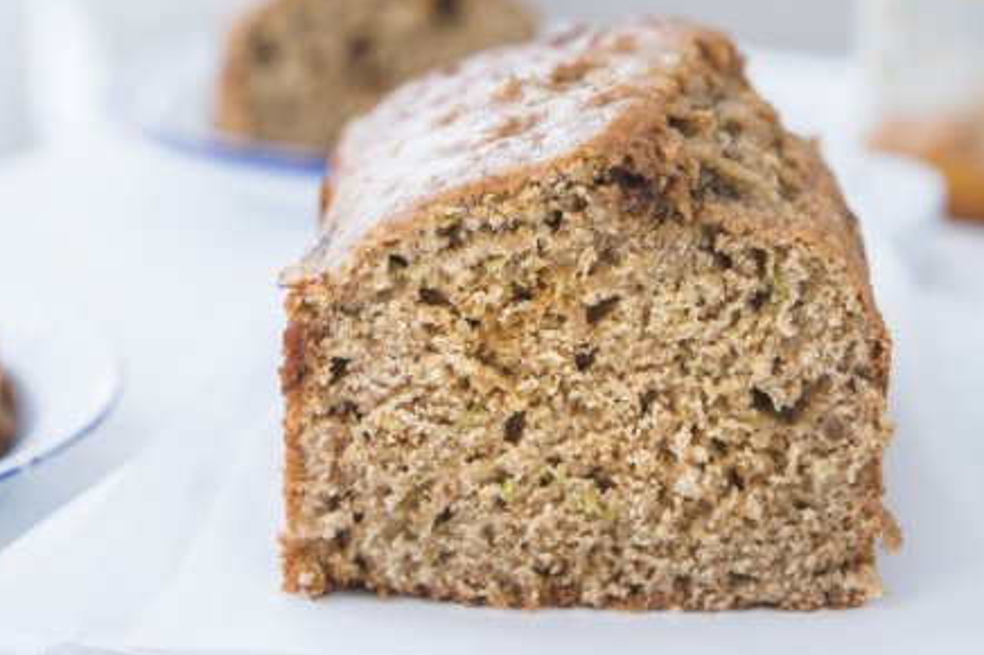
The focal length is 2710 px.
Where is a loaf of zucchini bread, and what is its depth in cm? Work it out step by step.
Pixel: (585, 342)
Edges: (287, 297), (883, 391)
Span in pixels = √((883 − 287)² + (391 − 297)²) = 603 px
Physical span ≈ 11.9 cm
Distance from the camera = focal length × physical span / span in pixels = 2710 × 11.9 / 603 = 53.5 cm
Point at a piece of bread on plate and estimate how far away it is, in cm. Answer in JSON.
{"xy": [357, 41], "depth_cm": 82.8}
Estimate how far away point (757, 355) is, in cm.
53.0
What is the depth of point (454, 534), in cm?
54.0
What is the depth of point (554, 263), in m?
0.527
